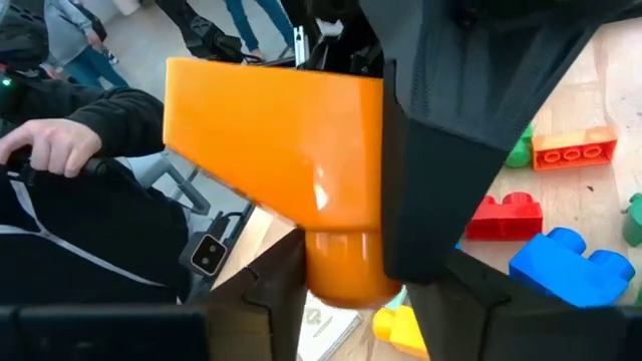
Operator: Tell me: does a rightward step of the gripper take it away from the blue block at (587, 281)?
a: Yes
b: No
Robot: b
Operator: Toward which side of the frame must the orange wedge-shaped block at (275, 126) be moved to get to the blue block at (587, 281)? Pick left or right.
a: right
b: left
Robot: a
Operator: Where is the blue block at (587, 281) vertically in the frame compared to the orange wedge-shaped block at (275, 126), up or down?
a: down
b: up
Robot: a
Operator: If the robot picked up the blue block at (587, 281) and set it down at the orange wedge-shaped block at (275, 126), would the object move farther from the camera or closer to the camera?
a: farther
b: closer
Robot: b
